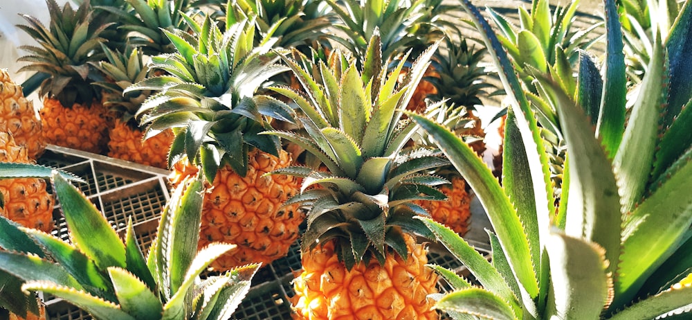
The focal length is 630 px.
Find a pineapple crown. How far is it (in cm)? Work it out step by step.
Pixel: (358, 154)
Opposite edges: (344, 55), (373, 256)
Span in pixels = √((373 - 344)² + (256 - 55)²) = 203 px
Actual span ≈ 17.5 cm
Distance = focal length · actual span / span in pixels = 630 · 17.5 / 203 = 54.3 cm
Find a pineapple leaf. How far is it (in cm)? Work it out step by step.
Pixel: (589, 181)
Opposite edges: (556, 84), (616, 281)
Span in pixels = √((616 - 556)² + (281 - 84)²) = 206 px
Actual span ≈ 11.1 cm
Distance = focal length · actual span / span in pixels = 630 · 11.1 / 206 = 33.9 cm
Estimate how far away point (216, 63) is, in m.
0.611
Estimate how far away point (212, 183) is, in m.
0.652
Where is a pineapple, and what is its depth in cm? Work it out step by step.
Pixel: (228, 138)
Opposite edges: (192, 21), (265, 262)
Span in pixels = √((265 - 192)² + (262 - 21)²) = 252 px
Actual span ≈ 25.9 cm
Distance = focal length · actual span / span in pixels = 630 · 25.9 / 252 = 64.8 cm
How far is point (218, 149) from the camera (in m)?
0.651
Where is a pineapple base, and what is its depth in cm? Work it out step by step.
Pixel: (249, 211)
Opposite edges: (245, 264), (253, 150)
Span in pixels = √((253 - 245)² + (264 - 150)²) = 114 px
Actual span ≈ 12.5 cm
Distance = focal length · actual span / span in pixels = 630 · 12.5 / 114 = 69.1 cm
